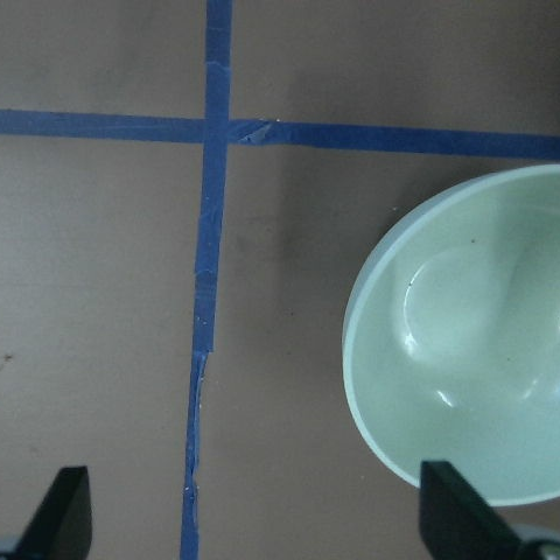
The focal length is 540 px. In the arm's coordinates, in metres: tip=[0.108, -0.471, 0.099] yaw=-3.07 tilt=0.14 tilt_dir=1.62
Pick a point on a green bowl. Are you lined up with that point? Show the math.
Green bowl: pixel (463, 320)
Spot straight below the gripper: (236, 347)
Gap right in the picture ≈ 0.104 m
Gap up in the picture ≈ 0.014 m
Picture right, in the arm's axes = (cos(yaw), sin(yaw)) = (cos(-3.07), sin(-3.07)) = (-0.997, -0.072)
Picture up, in the arm's axes = (-sin(yaw), cos(yaw)) = (0.072, -0.997)
Move = gap right × picture right + gap up × picture up = 0.104 × (-0.997, -0.072) + 0.014 × (0.072, -0.997) = (-0.103, -0.021) m
Goal = tip + move = (0.108, -0.471) + (-0.103, -0.021) = (0.005, -0.492) m
Length of the move = √((-0.103)² + (-0.021)²) = 0.105 m
Lined up (within 0.02 m)? 0.105 ≥ 0.02, so no
